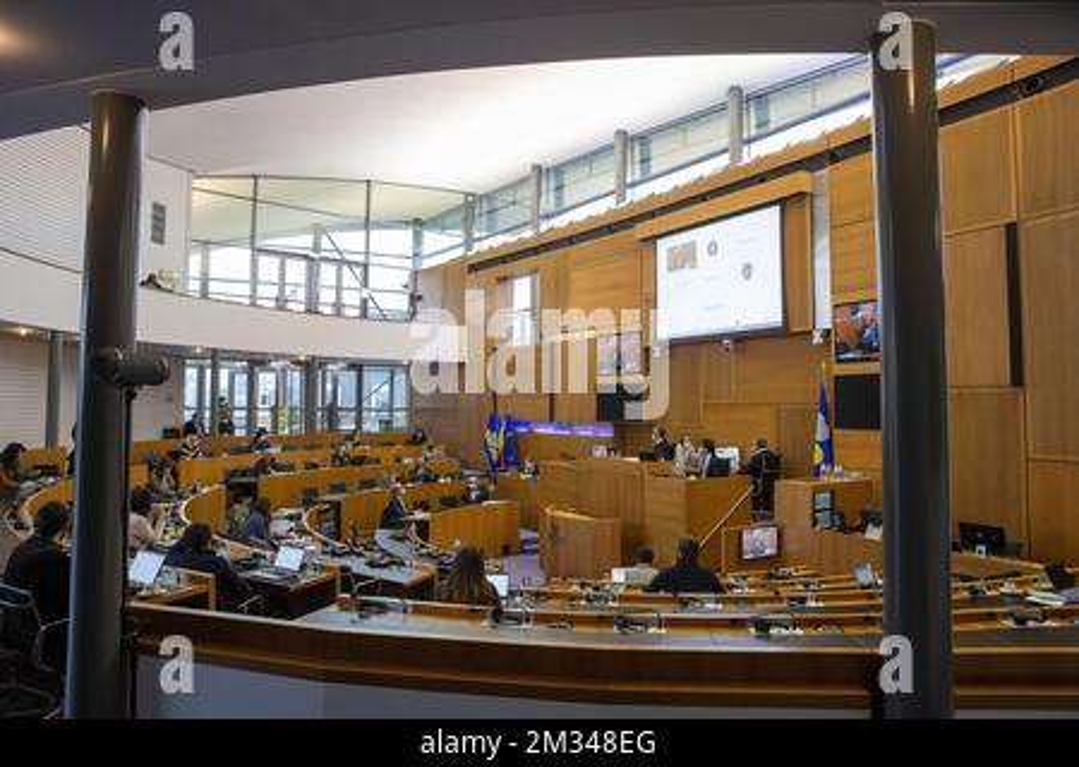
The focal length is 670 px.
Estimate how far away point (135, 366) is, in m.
2.465
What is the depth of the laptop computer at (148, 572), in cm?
403.9
